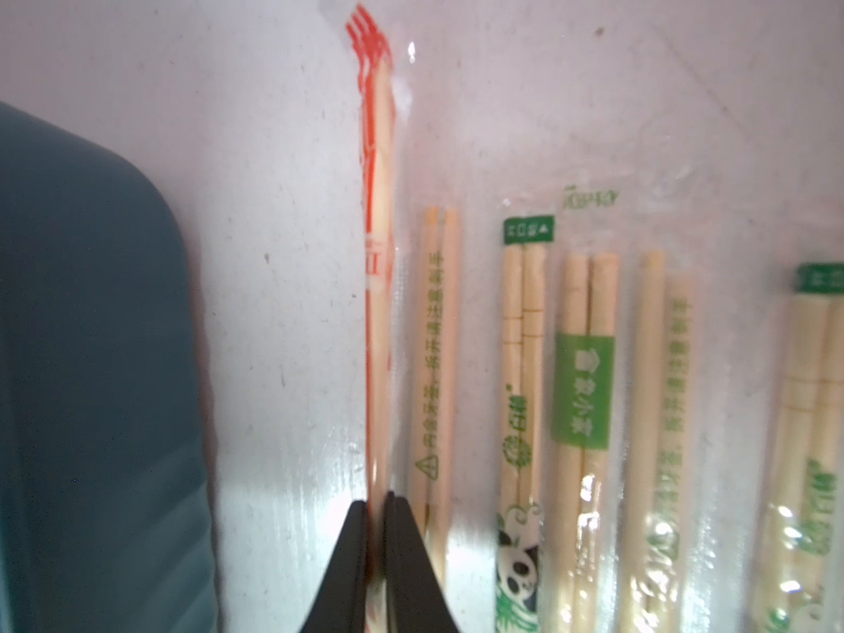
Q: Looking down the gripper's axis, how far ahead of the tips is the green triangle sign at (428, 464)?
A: 1.2cm
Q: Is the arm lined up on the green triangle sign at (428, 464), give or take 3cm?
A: yes
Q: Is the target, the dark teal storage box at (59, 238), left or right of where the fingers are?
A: left
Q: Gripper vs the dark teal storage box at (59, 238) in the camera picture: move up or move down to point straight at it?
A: up
